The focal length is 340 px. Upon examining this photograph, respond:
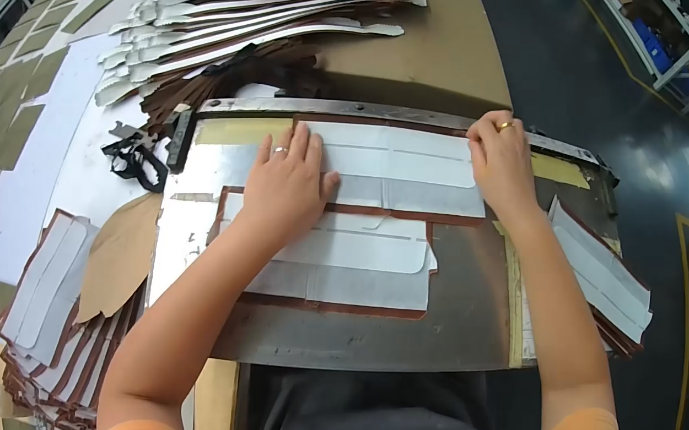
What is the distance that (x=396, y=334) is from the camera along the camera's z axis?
12.56 inches

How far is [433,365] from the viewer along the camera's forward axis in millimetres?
313

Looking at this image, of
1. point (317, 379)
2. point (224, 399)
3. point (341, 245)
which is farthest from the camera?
point (317, 379)

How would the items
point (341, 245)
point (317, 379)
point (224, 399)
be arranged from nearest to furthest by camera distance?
point (341, 245) → point (224, 399) → point (317, 379)

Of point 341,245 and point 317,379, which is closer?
point 341,245

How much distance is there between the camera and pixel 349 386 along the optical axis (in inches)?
17.25

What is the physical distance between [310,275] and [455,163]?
0.726 feet

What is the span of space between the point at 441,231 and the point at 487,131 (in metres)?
0.124

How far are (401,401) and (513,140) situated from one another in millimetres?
372

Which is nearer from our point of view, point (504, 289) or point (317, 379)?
point (504, 289)

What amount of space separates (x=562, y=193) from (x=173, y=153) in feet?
1.660

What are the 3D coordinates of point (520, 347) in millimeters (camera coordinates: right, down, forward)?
(203, 141, 325)

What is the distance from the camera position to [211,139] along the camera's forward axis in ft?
1.262

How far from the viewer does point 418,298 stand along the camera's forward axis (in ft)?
1.095

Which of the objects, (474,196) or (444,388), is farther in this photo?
(444,388)

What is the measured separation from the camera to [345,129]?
15.59 inches

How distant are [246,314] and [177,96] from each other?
41.2 centimetres

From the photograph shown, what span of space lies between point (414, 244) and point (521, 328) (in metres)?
0.160

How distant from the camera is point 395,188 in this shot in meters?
0.377

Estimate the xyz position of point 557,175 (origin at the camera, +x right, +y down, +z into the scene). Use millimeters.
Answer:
(303, -67, 414)

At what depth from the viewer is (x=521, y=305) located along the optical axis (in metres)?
0.342

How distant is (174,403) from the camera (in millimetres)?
248

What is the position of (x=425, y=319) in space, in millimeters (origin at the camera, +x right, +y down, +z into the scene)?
(84, 104, 329)
